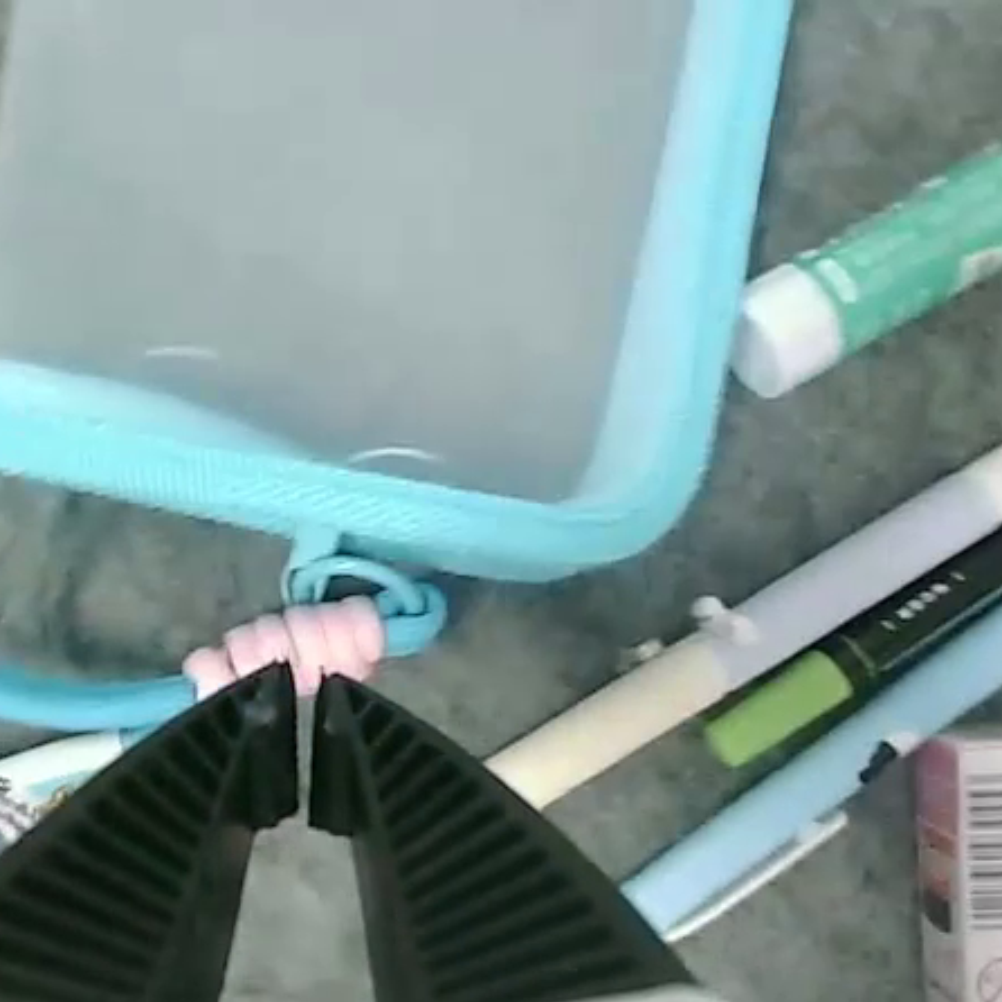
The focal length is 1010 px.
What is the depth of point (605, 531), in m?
0.160
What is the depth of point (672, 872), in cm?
18.7
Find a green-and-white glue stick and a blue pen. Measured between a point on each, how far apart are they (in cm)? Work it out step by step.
Green-and-white glue stick: pixel (924, 237), depth: about 17.4 cm
Blue pen: pixel (834, 787), depth: about 18.3 cm
Difference across the image: about 9.7 cm
Depth difference = 18.3 - 17.4 = 0.9 cm
Distance = sqrt(difference across the image^2 + depth difference^2) = sqrt(9.7^2 + 0.9^2) = 9.7 cm
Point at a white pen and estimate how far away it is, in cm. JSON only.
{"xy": [767, 652], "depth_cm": 18.2}
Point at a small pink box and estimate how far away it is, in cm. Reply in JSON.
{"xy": [989, 902], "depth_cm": 17.8}
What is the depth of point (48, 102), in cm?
18.2
